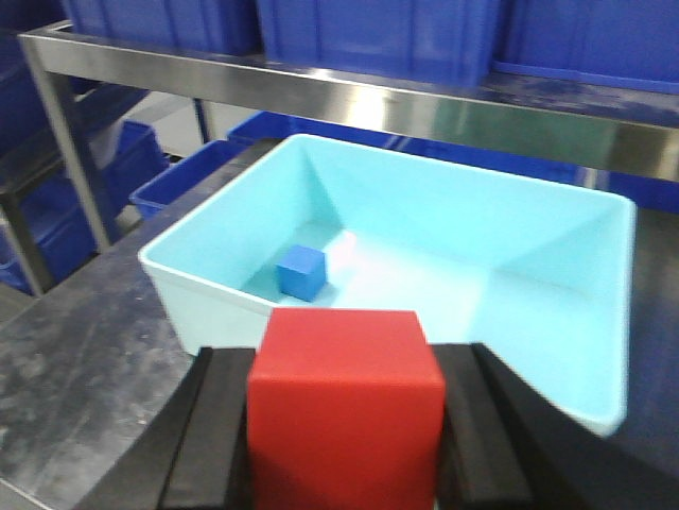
The small blue cube at column 302, row 271 appears at a camera distance of 47.0 cm.
Measured in 3D, the distance from the red cube at column 345, row 408 to the pale turquoise tub at column 574, row 351 is 39.4 cm.
The red cube at column 345, row 408 has a depth from the camera of 8.9 cm.
The 3D distance between the steel shelf rail at column 424, row 106 and the small blue cube at column 302, row 271 comes to 29.6 cm.
